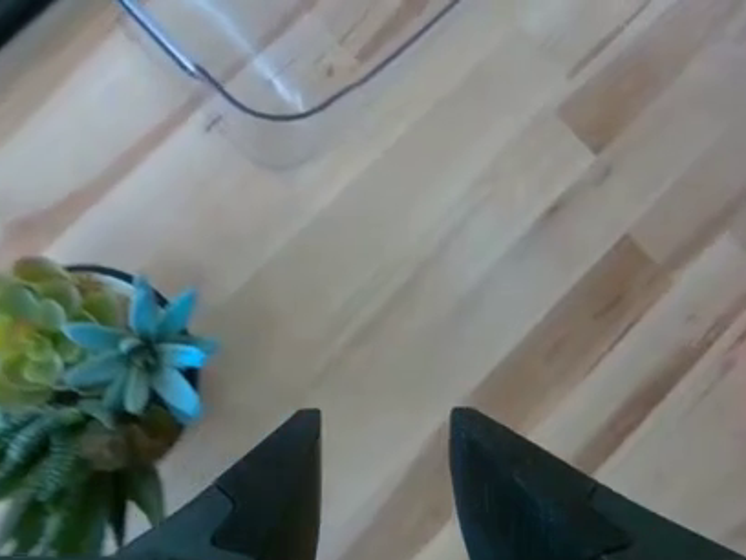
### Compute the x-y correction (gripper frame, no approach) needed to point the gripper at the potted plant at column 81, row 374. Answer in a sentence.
You'd move 10.7 centimeters left and 3.4 centimeters down.

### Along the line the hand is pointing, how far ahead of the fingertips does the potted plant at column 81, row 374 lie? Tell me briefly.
Approximately 10.6 centimeters.

